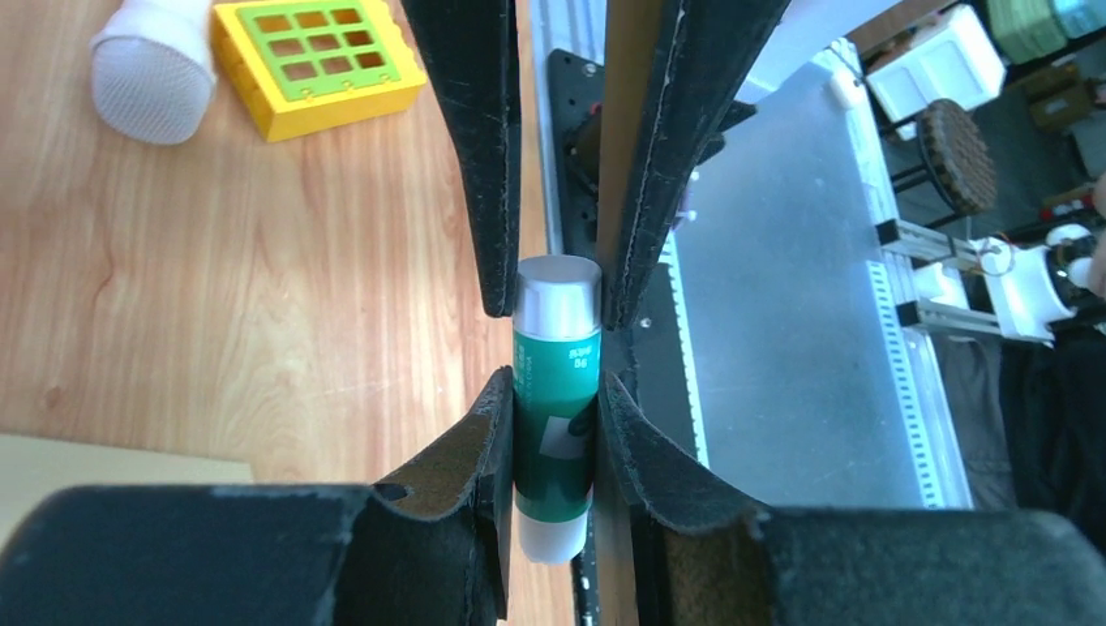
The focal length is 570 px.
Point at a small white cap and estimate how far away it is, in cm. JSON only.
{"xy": [558, 277], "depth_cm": 11.3}
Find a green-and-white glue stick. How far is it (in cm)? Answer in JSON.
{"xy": [554, 318], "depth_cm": 11.2}
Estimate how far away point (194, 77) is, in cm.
26.7
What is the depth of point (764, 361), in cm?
52.2
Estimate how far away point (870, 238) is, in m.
0.711
